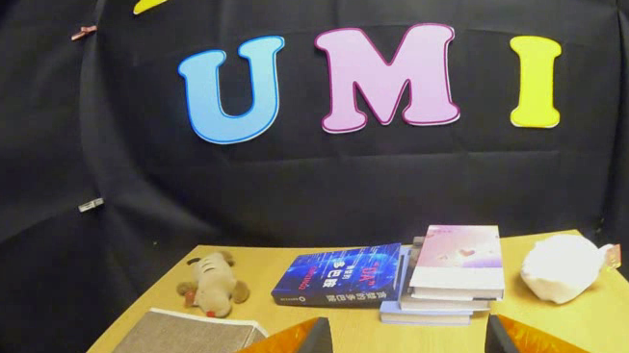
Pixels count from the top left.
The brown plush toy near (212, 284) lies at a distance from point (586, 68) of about 1193 millimetres.
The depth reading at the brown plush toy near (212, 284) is 664 millimetres.
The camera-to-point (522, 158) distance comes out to 737 millimetres.
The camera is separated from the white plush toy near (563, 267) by 397 millimetres.
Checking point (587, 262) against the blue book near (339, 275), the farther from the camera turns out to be the blue book near (339, 275).
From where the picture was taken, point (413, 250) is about 650 millimetres away.
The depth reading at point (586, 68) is 612 millimetres.
